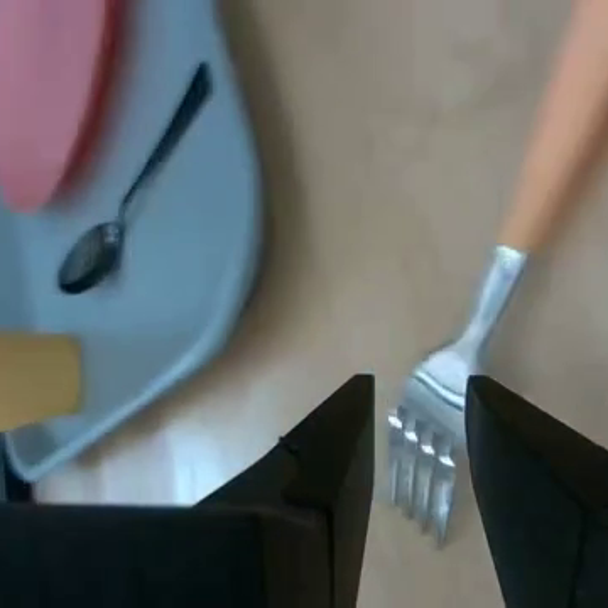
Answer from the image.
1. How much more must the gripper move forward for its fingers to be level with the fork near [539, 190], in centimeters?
4.2 centimeters.
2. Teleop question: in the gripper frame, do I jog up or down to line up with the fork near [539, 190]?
Up.
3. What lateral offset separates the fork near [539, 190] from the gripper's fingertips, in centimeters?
Right 3.3 centimeters.
